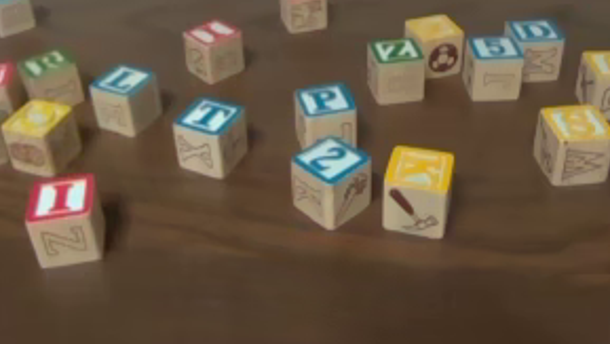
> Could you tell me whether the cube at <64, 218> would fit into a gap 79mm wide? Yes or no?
Yes
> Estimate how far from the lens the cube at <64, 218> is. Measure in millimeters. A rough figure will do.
317mm
